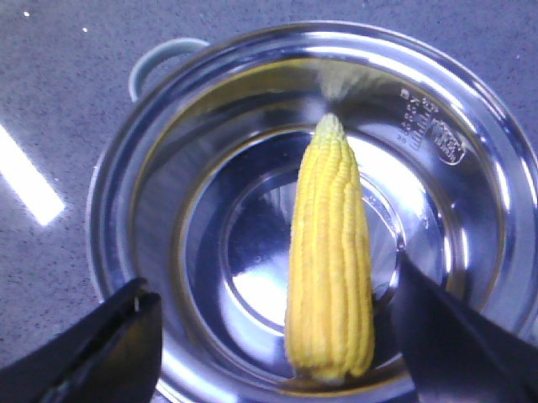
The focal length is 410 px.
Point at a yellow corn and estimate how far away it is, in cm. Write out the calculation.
Location: (329, 269)
Edge pixels: (290, 248), (369, 248)
Size in pixels = 369 − 290 = 79 px
Actual size ≈ 4.7 cm
Depth = focal length × actual size ÷ size in pixels = 410 × 4.7 ÷ 79 = 24.4 cm
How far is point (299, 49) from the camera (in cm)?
26.6
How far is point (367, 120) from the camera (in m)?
0.291
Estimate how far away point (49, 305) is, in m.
0.344
